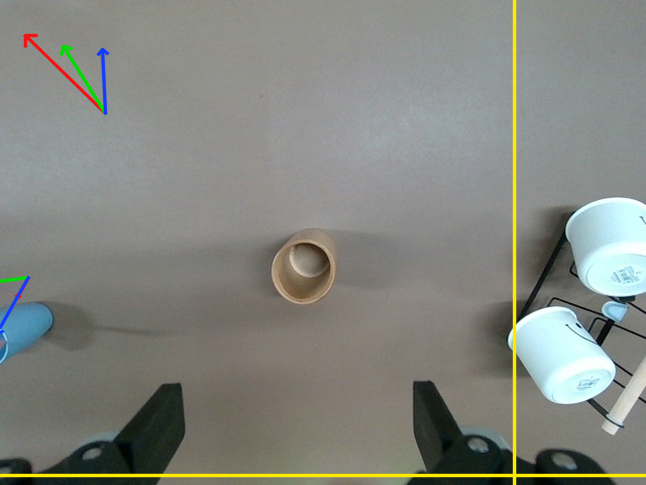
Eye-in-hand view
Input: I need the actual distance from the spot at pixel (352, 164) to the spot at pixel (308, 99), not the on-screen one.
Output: approx 11.3 centimetres
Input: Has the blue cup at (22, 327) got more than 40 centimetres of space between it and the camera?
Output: yes
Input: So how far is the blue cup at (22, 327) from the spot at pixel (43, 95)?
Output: About 34.8 centimetres.
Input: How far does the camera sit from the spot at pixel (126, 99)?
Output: Close to 57.8 centimetres.
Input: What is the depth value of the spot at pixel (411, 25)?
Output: About 54.1 centimetres.
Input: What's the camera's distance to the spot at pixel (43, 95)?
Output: Roughly 58.3 centimetres.
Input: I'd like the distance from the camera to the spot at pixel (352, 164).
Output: 57.8 centimetres or so.
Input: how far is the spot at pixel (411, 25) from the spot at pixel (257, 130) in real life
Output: It comes to 26.2 centimetres.
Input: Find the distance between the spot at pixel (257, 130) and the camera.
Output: 57.7 centimetres from the camera.
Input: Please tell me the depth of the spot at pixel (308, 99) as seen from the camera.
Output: About 56.6 centimetres from the camera.
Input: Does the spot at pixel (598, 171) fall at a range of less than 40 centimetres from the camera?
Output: no
